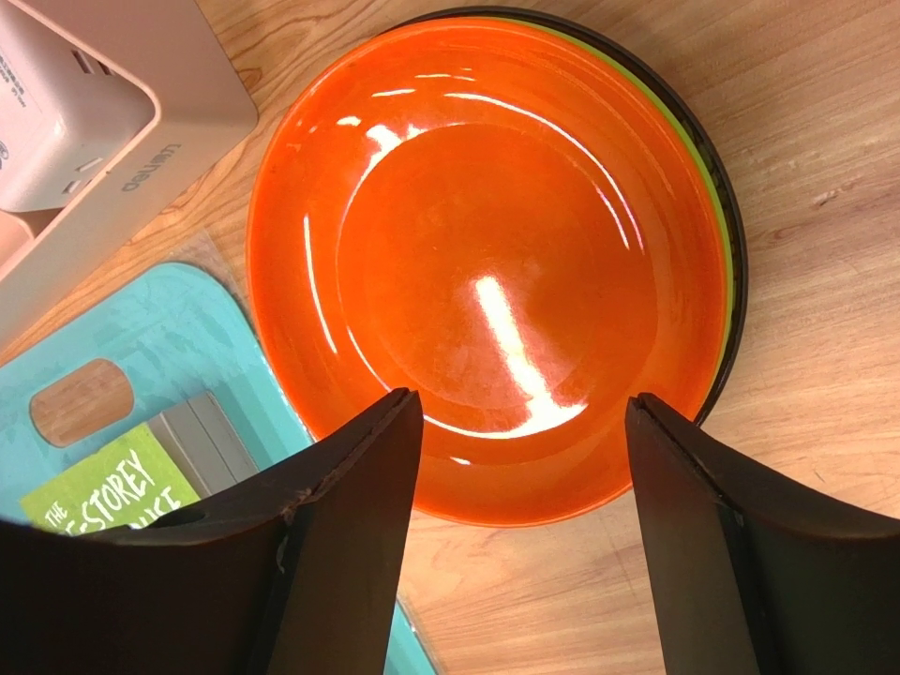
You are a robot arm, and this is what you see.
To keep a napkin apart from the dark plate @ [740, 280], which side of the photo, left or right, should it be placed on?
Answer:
left
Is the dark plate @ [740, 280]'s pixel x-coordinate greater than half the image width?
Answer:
yes
